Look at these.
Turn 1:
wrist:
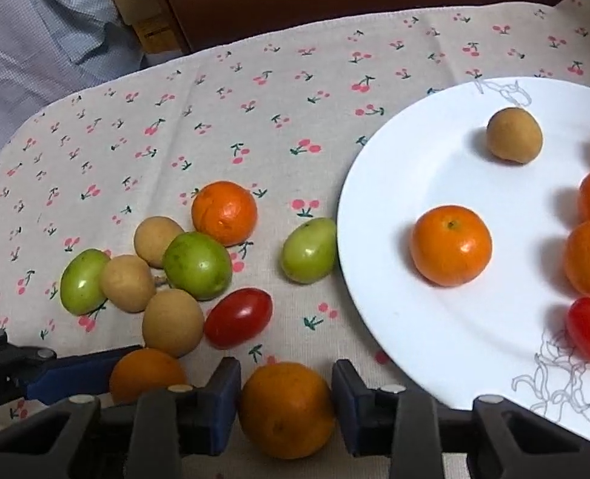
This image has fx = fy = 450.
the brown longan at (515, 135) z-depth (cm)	19.7
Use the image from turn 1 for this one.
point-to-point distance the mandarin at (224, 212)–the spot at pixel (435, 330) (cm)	11.1
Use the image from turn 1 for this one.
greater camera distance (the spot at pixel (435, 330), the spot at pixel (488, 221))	spot at pixel (488, 221)
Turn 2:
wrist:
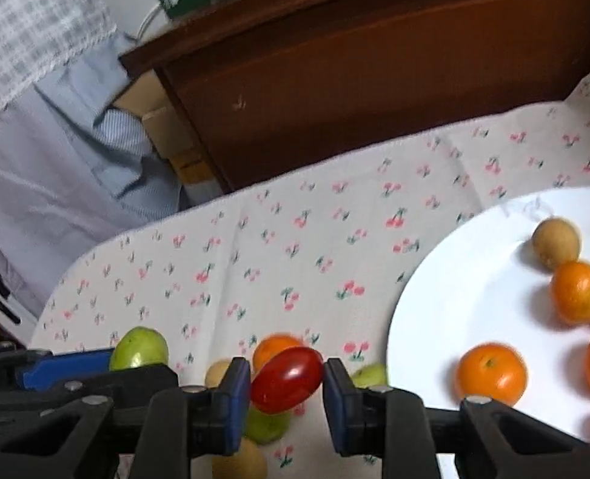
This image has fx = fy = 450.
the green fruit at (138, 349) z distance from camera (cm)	18.2
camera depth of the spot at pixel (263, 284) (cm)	31.6
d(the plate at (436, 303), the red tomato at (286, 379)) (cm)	12.4
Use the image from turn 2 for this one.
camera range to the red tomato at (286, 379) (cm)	13.9
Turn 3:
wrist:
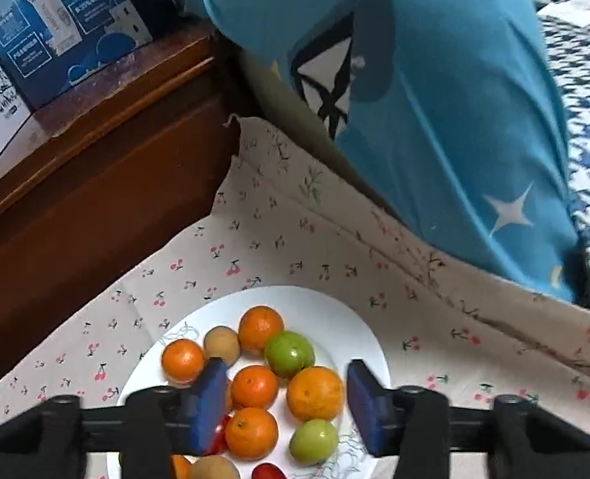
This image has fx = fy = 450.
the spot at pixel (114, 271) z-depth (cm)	47.4
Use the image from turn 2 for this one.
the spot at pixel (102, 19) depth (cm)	63.7
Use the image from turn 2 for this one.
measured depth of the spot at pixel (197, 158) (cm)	65.1
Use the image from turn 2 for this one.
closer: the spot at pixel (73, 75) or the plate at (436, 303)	plate at (436, 303)
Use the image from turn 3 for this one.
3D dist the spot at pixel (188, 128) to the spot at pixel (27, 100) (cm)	36.3
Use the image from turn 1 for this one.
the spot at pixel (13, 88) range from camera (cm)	54.8
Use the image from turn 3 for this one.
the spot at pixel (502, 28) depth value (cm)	13.9
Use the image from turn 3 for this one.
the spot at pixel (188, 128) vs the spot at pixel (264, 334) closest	spot at pixel (264, 334)
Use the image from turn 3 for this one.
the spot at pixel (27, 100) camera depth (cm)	58.8
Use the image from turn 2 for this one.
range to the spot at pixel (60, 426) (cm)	7.7
